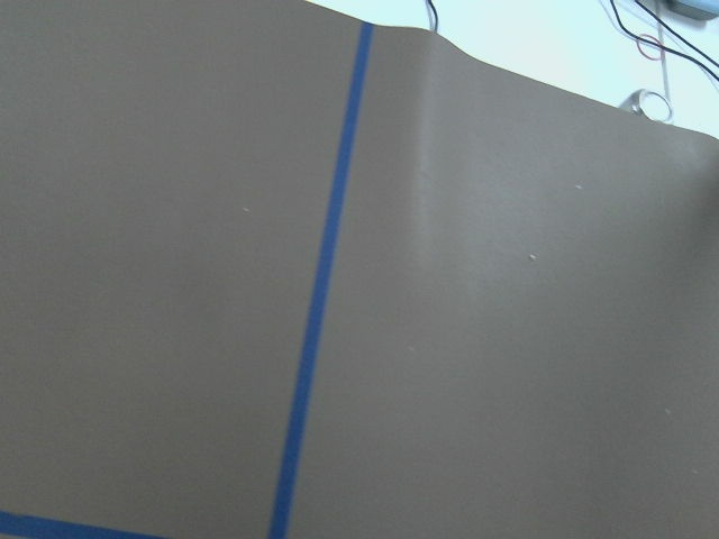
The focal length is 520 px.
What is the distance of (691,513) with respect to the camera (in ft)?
1.177

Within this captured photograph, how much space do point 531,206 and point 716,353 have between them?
0.610ft

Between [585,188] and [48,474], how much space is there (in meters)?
0.423

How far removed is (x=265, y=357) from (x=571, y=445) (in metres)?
0.214

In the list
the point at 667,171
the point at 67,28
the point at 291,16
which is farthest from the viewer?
the point at 667,171

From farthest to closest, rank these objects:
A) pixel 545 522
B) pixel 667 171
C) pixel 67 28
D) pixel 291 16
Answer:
pixel 667 171, pixel 291 16, pixel 67 28, pixel 545 522

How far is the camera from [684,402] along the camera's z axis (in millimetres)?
387

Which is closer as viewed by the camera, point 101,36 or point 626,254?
point 101,36

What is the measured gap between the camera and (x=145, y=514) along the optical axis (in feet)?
0.917

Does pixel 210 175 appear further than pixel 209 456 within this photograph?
Yes

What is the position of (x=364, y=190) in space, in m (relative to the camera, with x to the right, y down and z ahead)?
(0.004, -0.059, 0.378)

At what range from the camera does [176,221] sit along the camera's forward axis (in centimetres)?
33.7

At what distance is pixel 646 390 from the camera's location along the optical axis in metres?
0.382

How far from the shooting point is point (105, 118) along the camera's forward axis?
13.70 inches

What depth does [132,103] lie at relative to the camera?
1.168ft

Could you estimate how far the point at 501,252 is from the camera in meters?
0.390

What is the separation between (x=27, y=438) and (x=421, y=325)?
0.785 ft

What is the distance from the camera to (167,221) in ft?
1.100

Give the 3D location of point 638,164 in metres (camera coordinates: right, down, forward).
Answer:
(0.244, -0.094, 0.455)

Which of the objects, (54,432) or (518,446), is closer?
(54,432)

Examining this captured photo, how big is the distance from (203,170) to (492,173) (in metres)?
0.219

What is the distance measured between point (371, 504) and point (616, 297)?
9.59 inches

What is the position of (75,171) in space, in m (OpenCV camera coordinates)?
(-0.180, -0.064, 0.331)
